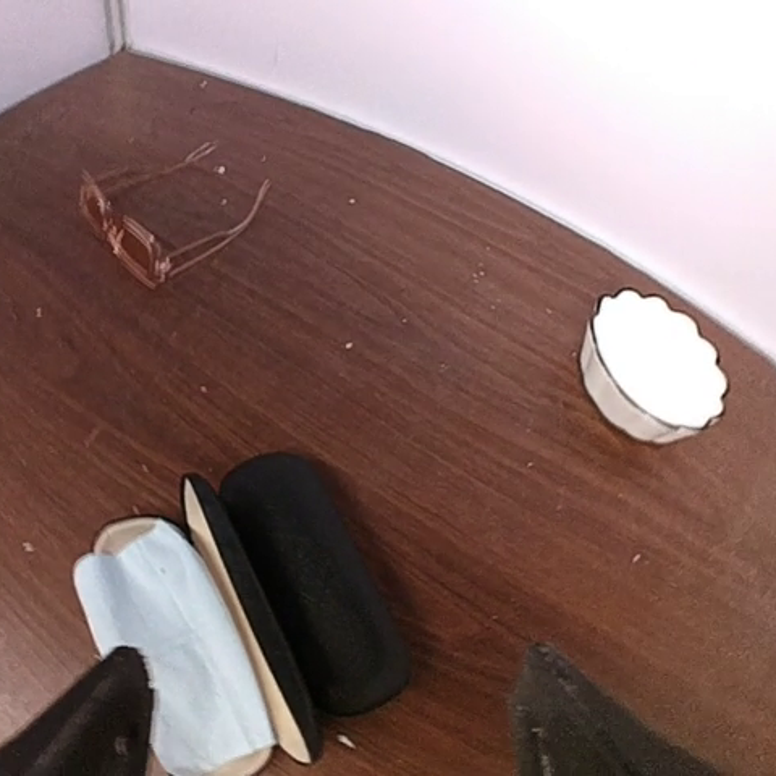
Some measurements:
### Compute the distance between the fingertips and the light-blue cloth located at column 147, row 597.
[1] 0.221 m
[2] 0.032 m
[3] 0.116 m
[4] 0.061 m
[1]

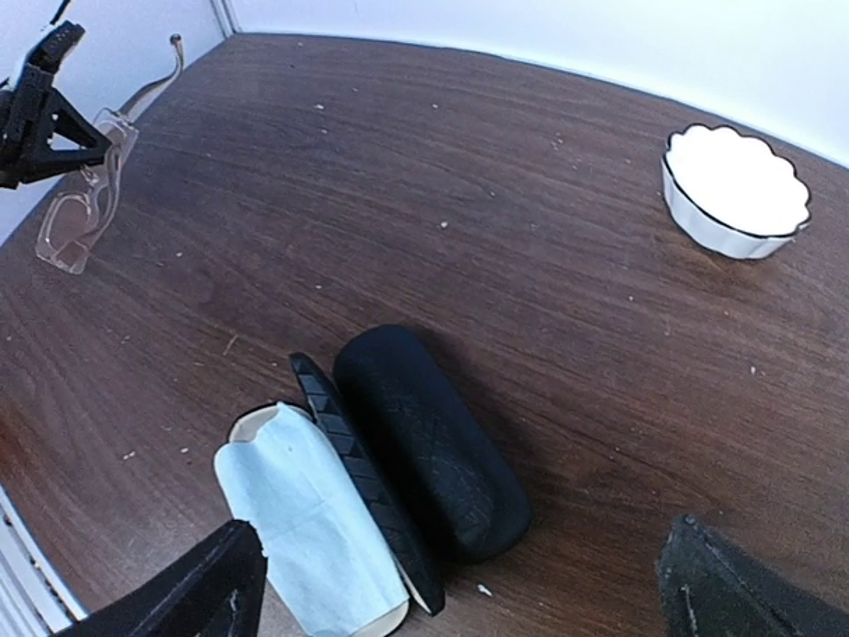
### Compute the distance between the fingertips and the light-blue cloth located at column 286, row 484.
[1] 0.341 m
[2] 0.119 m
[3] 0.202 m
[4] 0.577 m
[3]

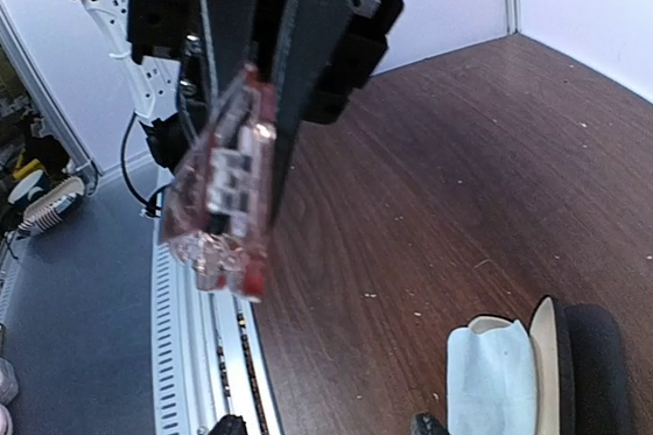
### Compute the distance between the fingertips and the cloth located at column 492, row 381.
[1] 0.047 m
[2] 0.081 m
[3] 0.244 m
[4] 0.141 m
[3]

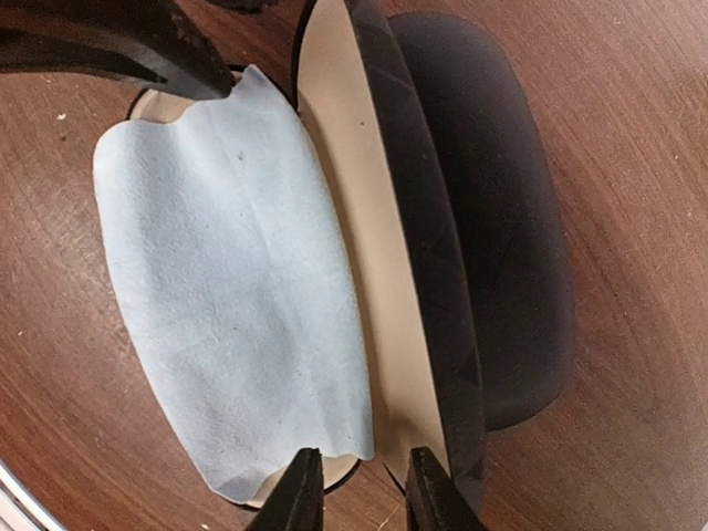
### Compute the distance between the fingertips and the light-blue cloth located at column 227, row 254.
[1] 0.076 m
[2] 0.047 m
[1]

